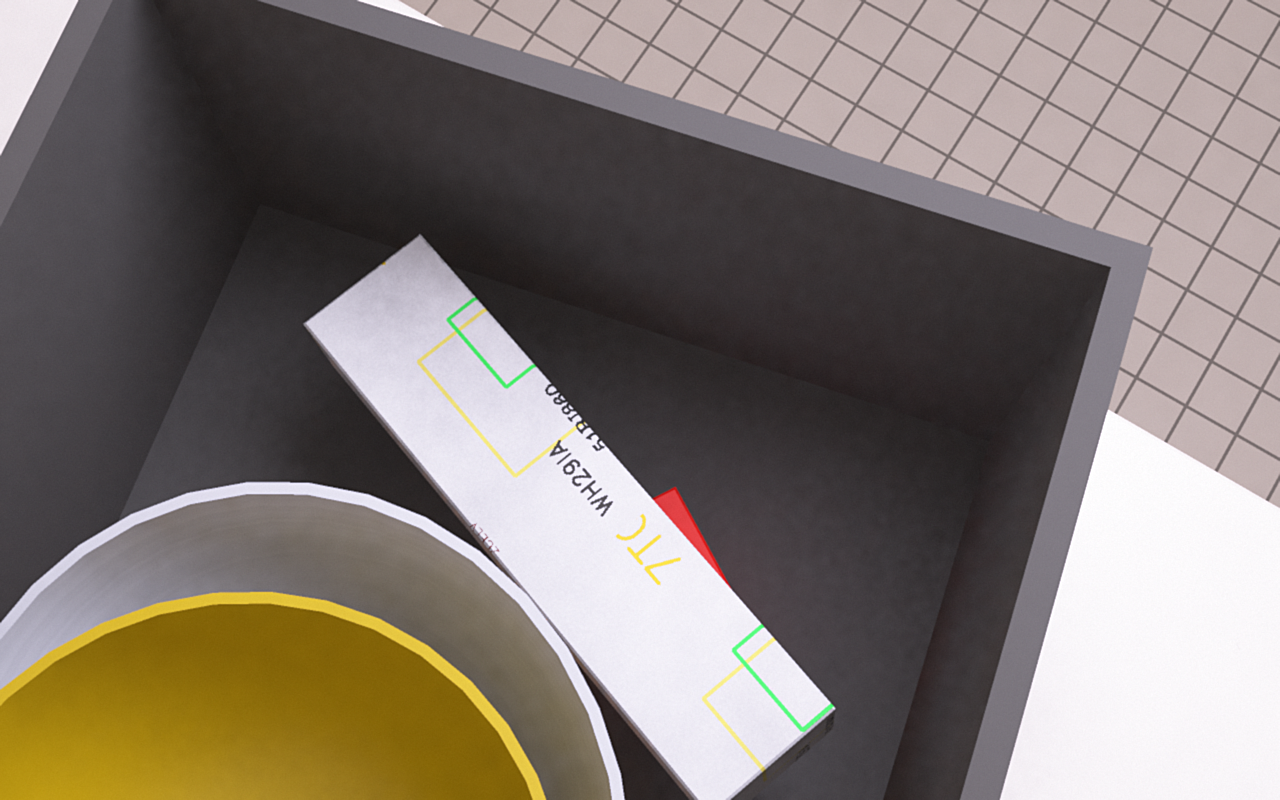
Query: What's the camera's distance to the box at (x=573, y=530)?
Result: Roughly 513 mm.
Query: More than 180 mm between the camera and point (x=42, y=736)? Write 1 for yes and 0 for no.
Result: 1
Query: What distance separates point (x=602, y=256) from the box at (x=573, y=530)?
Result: Best guess: 103 mm.
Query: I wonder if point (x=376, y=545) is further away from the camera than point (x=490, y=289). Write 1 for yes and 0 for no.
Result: 0
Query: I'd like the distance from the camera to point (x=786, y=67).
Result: 1567 mm from the camera.
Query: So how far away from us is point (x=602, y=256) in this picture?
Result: About 568 mm.
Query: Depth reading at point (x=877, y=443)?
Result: 609 mm, roughly.
